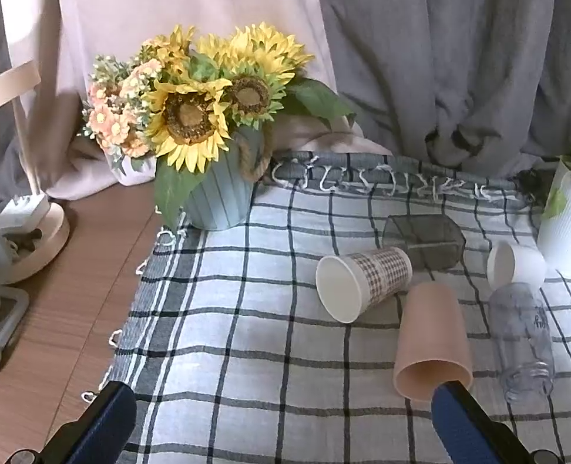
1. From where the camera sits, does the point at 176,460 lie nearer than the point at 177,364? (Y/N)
Y
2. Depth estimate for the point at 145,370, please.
33.0 cm
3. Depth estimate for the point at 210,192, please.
45.9 cm
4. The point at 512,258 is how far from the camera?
38.1 cm
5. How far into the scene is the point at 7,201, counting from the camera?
60.4 cm
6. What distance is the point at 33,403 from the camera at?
29.1 cm
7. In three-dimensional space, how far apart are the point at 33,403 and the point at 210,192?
33.7 cm
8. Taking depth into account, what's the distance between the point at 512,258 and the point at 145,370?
44.1 cm
